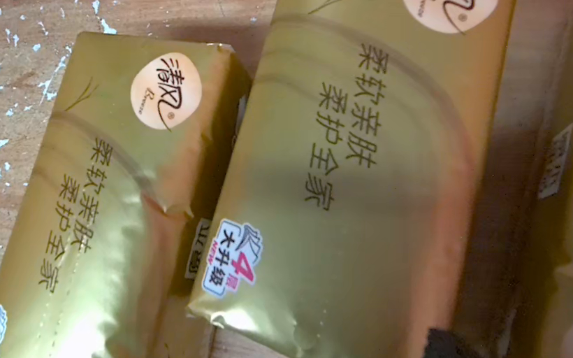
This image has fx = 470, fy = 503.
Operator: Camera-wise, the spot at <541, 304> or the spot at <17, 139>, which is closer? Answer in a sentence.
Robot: I'd say the spot at <541, 304>.
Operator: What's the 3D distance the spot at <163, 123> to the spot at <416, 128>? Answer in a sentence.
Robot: That's roughly 94 millimetres.
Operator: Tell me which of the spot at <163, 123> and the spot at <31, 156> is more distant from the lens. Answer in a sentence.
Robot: The spot at <31, 156>, it's more distant.
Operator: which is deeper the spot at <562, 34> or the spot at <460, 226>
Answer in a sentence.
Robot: The spot at <562, 34> sits farther back.
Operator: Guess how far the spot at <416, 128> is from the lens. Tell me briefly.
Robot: 169 millimetres from the camera.
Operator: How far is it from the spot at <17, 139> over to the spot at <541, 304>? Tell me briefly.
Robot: Roughly 285 millimetres in a straight line.
